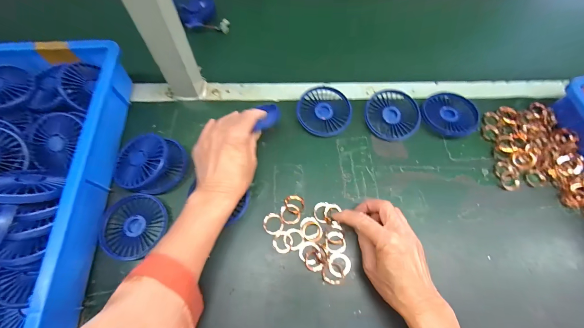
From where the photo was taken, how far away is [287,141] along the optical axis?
1.402 feet

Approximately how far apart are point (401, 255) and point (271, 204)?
0.181 meters

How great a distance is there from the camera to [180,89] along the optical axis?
0.431m

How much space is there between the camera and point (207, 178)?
0.317m

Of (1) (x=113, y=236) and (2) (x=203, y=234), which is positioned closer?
(2) (x=203, y=234)

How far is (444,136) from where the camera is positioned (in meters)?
0.430

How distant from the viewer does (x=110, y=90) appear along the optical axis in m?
0.384

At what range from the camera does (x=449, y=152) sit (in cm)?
42.7

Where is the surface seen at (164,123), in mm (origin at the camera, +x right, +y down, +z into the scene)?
(-207, -66, 436)

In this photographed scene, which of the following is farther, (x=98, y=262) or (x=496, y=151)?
(x=496, y=151)

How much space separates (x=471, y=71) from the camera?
45.55 inches

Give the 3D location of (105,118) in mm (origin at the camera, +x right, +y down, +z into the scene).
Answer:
(-263, -64, 376)

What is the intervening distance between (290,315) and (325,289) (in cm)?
5.4

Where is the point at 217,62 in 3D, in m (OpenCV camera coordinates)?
(-0.166, -0.229, 0.600)

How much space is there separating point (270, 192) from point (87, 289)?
261mm

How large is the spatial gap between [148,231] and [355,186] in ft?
0.989

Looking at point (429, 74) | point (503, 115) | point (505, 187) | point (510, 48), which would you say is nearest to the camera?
point (505, 187)

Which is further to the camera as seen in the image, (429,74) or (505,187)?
(429,74)

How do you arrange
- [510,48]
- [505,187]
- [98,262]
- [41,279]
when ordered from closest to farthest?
1. [41,279]
2. [98,262]
3. [505,187]
4. [510,48]

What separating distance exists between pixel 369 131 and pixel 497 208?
0.214 m

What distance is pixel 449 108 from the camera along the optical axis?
0.443m

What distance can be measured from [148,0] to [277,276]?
36.6 centimetres

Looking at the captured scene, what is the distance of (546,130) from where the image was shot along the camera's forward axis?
0.429 metres
